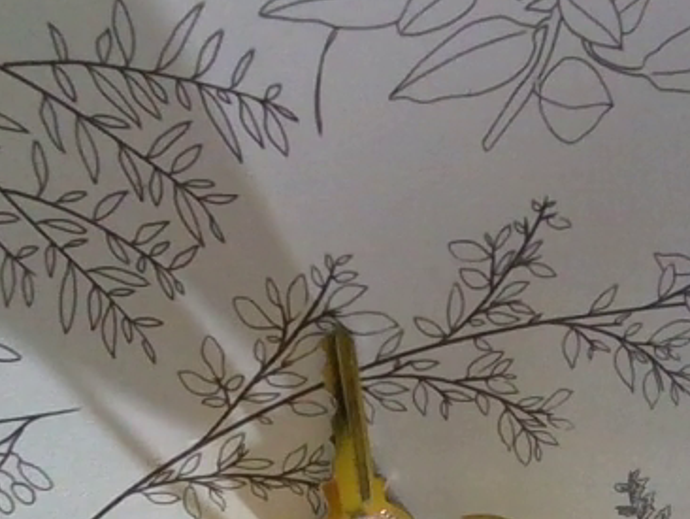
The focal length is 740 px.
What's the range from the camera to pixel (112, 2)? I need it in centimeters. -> 8.5 centimeters.
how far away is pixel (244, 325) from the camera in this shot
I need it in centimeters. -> 9.3 centimeters.
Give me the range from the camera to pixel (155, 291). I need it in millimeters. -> 93 millimeters.
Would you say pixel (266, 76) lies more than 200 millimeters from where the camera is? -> No.
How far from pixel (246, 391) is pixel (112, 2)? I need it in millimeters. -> 49 millimeters.
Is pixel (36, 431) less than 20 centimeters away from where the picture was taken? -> Yes.
